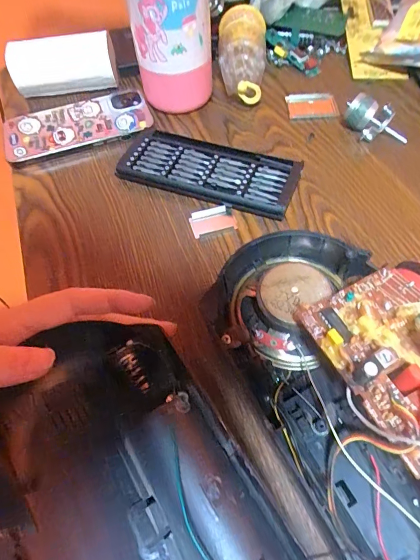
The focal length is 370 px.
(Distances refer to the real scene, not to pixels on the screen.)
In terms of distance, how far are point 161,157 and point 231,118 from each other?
3.69 inches

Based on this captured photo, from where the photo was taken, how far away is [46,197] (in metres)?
0.343

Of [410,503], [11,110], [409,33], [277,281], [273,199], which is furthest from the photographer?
[11,110]

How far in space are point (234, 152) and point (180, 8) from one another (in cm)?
11.1

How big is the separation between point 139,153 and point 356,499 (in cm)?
29.1

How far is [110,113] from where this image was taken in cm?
36.0

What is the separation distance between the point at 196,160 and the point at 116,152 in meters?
0.084

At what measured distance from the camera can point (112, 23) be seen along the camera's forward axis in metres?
0.432

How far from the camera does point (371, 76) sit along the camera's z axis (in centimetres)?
38.4

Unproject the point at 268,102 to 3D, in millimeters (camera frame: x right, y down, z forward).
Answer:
(58, -175, 363)

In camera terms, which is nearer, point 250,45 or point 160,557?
point 160,557

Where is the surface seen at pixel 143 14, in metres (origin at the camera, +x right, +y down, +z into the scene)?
(-0.051, -0.203, 0.280)

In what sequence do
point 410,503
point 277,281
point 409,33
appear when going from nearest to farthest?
point 410,503, point 277,281, point 409,33

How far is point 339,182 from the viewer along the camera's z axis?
0.319 metres

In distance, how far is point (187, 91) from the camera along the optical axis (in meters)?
0.352

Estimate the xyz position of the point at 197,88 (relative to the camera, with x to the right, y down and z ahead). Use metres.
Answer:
(-0.012, -0.184, 0.352)

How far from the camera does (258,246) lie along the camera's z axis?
0.231 metres

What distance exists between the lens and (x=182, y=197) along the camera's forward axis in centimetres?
31.5

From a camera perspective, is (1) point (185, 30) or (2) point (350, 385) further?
(1) point (185, 30)

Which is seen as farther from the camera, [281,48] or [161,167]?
[281,48]

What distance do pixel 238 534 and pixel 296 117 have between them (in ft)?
1.126

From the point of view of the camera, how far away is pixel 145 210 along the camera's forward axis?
1.065 ft

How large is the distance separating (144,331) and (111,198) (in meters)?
0.178
